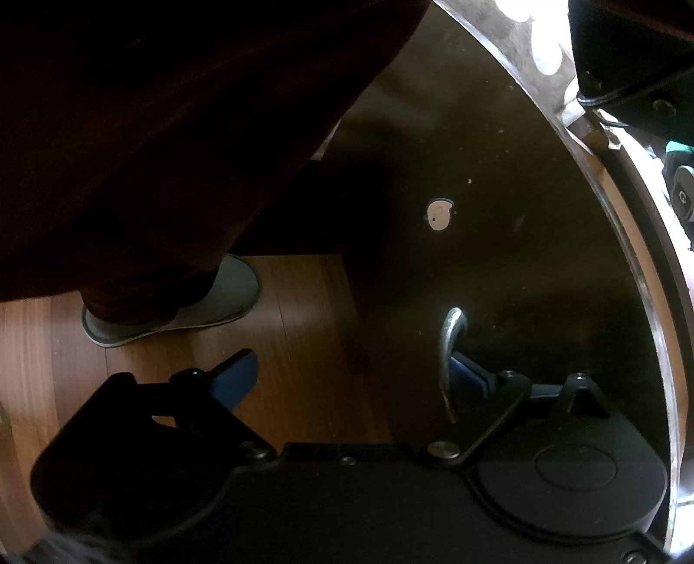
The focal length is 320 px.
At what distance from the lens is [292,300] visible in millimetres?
493

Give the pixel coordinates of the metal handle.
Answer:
[449,347]

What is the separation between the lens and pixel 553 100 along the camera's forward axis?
327 millimetres

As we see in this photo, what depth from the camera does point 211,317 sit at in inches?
15.67

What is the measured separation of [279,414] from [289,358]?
83 mm

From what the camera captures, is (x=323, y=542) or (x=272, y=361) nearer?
(x=323, y=542)

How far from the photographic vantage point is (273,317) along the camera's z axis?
46.8cm

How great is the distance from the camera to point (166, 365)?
14.55 inches

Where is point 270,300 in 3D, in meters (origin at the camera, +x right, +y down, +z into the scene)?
(-0.120, 0.020, 0.475)

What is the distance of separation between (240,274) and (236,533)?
16.65 inches

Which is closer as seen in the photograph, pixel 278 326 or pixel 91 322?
pixel 91 322

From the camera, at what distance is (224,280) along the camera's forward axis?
1.352ft

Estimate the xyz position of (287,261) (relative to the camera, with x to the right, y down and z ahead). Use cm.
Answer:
(-10.0, -4.0, 50.8)

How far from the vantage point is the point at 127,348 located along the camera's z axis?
350mm

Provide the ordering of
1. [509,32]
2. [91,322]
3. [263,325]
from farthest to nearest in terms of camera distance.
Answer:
[263,325], [91,322], [509,32]

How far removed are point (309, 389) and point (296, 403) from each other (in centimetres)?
2.8

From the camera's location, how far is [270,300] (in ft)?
1.560

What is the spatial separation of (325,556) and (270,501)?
0.046ft
